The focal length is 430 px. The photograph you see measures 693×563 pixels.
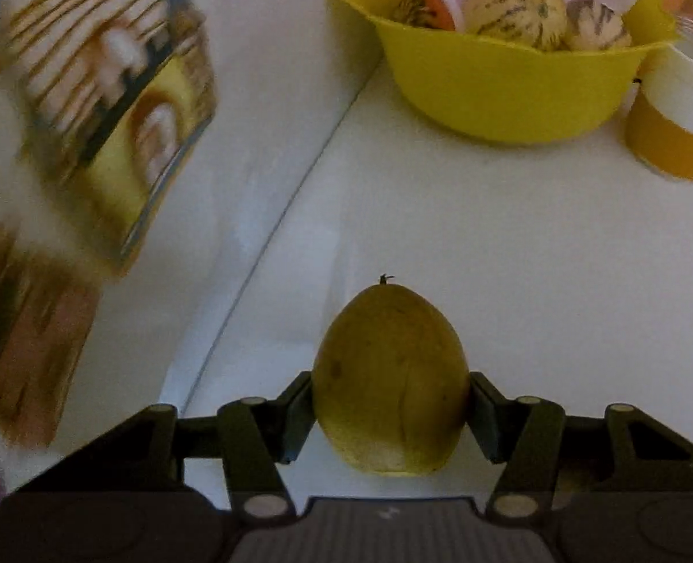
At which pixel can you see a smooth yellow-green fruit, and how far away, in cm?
[390,375], 11.9 cm

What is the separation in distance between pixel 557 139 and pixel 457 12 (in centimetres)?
10.7

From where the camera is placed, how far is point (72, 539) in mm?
44

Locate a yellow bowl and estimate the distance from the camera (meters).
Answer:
[507, 93], 0.200 meters

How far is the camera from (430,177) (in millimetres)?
237

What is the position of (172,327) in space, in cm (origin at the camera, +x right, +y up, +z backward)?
(-6.4, -1.7, -14.7)

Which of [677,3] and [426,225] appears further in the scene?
[677,3]

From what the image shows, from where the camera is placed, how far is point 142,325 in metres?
0.128

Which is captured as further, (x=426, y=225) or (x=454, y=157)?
(x=454, y=157)

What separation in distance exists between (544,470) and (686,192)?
26.3 cm

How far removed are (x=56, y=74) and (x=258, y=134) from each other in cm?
11.4

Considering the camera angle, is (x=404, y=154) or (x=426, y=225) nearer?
(x=426, y=225)

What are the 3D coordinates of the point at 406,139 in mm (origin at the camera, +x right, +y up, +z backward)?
(37, 90, -258)

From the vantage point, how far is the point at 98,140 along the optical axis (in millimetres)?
94

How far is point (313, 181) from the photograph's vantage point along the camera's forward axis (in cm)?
24.3

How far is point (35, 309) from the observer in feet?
0.261

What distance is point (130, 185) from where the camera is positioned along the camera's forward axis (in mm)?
110

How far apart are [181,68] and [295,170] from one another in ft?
0.383

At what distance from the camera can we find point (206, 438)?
0.097m
